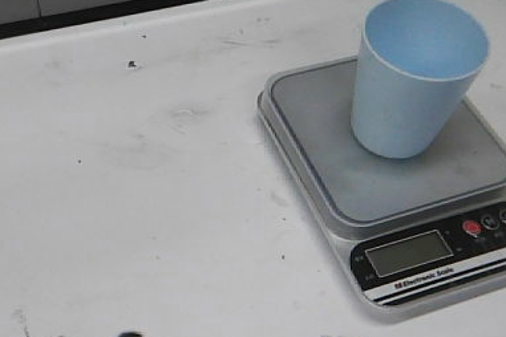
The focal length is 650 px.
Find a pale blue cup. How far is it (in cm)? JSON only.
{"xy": [424, 48], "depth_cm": 42.4}
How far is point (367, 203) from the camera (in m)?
0.419
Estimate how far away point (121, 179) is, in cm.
46.4
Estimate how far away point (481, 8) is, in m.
0.607
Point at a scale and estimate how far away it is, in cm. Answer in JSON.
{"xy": [433, 228], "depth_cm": 43.0}
